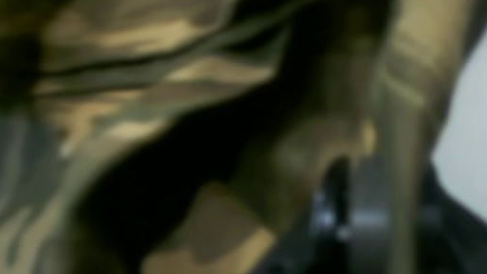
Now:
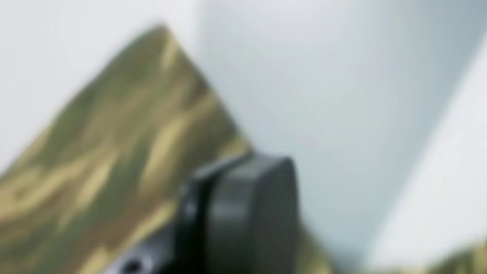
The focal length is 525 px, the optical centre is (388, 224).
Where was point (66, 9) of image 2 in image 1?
out of view
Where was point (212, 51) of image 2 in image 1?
out of view
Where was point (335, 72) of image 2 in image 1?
out of view
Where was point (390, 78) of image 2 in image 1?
out of view
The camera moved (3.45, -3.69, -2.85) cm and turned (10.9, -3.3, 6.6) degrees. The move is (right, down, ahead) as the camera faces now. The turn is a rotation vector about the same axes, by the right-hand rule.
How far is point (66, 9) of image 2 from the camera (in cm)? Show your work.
Match in image 1: out of view, so can't triangulate
Depth by eye ≈ 31.1 cm
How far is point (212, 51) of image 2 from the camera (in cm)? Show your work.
Match in image 1: out of view, so can't triangulate
Depth by eye ≈ 25.8 cm
